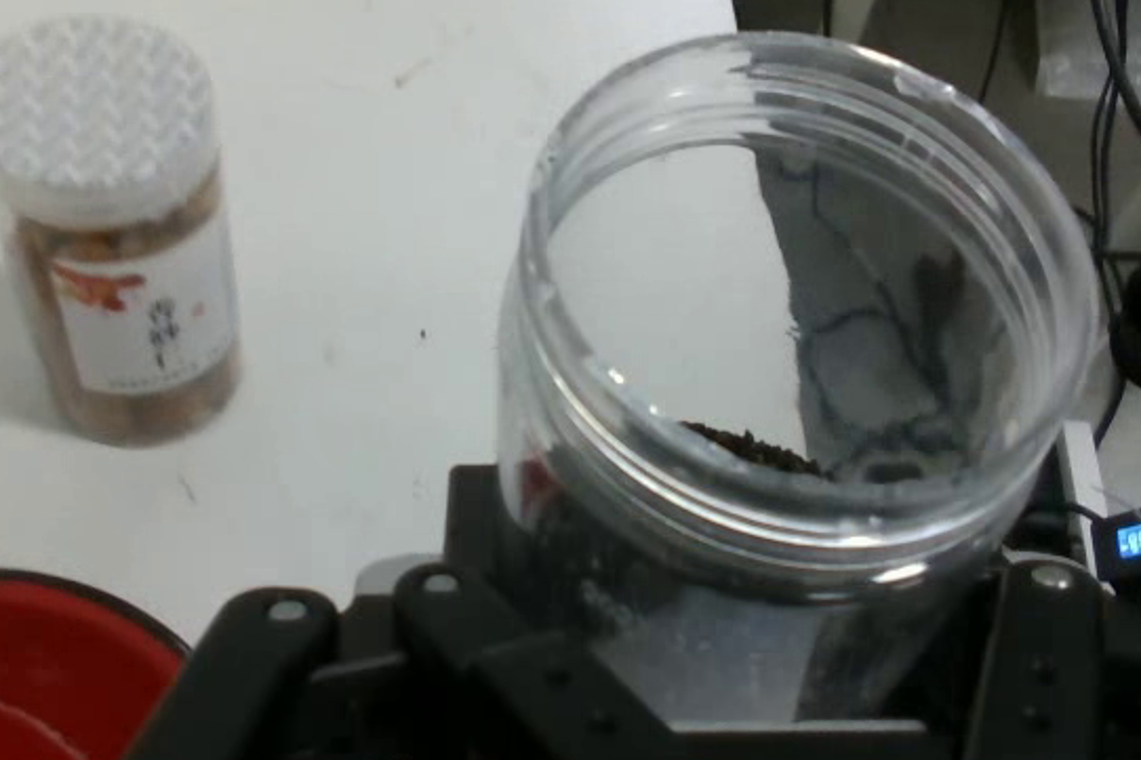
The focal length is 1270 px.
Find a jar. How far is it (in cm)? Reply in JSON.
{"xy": [85, 110], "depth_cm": 33.2}
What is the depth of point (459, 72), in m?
0.529
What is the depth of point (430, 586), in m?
0.144
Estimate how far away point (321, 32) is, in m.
0.537
